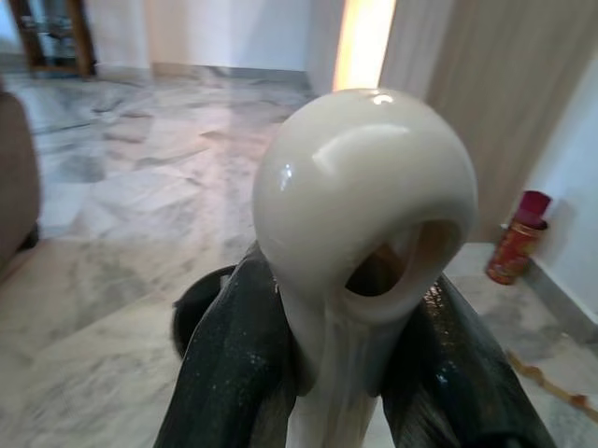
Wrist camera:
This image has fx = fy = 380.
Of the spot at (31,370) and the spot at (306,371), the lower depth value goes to the spot at (306,371).
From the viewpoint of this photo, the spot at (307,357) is 6.3 cm away.
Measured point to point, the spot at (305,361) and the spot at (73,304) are 117.6 cm apart.
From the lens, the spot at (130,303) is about 106.0 cm away.
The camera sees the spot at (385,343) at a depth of 6.2 cm.
